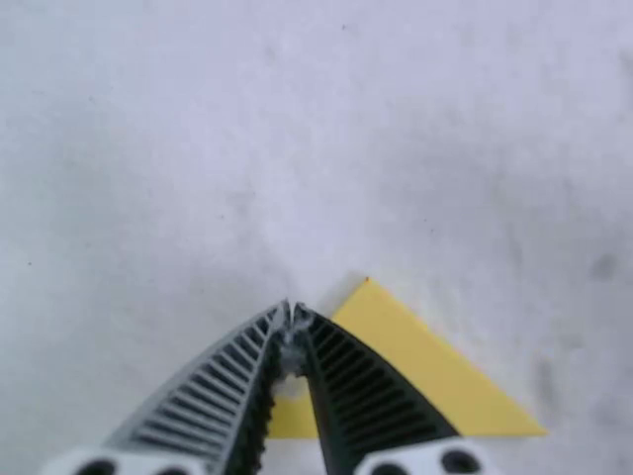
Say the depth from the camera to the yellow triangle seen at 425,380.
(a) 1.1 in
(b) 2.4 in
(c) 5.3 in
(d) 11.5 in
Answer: c
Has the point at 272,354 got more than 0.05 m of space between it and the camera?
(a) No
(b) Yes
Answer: b
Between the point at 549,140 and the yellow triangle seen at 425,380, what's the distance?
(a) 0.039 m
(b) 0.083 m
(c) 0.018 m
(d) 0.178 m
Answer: b
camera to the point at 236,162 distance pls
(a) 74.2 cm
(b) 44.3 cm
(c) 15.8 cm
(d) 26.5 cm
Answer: c
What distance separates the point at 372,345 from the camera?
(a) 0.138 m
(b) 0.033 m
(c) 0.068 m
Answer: a
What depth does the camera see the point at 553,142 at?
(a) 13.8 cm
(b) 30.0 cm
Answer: a
